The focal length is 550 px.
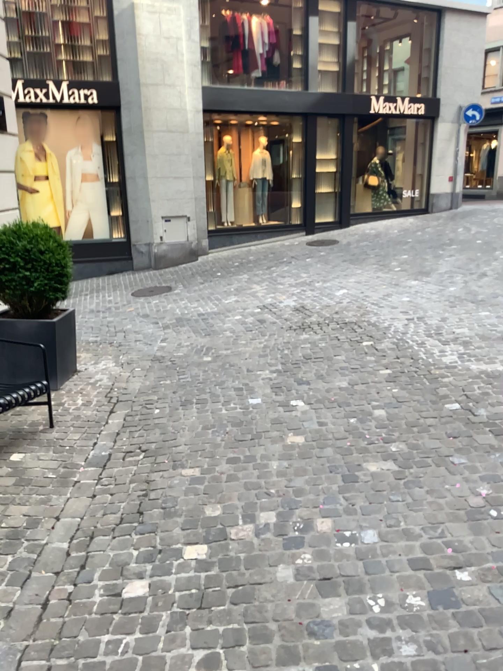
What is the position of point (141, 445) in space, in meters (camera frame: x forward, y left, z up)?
(3.54, 0.70, -0.75)

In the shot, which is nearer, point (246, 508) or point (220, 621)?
point (220, 621)

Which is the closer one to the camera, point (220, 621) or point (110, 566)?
point (220, 621)

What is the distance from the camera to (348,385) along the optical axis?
4266 mm

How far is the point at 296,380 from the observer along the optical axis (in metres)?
4.48

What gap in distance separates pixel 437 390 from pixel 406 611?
7.32 ft

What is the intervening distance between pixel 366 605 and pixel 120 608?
0.94m

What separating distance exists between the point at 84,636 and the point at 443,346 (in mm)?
3848

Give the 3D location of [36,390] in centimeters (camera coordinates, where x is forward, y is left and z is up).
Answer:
(450, 173, -51)

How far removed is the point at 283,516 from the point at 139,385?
228 centimetres

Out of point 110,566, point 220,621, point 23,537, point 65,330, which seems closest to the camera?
point 220,621

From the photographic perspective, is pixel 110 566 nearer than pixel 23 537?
Yes

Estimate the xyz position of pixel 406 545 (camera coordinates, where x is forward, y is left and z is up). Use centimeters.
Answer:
(235, -66, -92)

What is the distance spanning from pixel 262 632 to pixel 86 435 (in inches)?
84.3

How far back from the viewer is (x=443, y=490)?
9.03 feet

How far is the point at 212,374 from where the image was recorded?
4734 mm

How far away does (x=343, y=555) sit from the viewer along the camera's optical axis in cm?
233

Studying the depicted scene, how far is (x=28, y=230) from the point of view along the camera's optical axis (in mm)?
4703

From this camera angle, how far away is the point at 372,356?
485cm

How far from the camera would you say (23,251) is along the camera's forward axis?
4512 millimetres

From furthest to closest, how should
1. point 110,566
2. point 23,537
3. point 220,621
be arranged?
1. point 23,537
2. point 110,566
3. point 220,621

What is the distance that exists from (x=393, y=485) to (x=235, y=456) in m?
0.94

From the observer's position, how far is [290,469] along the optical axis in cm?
309
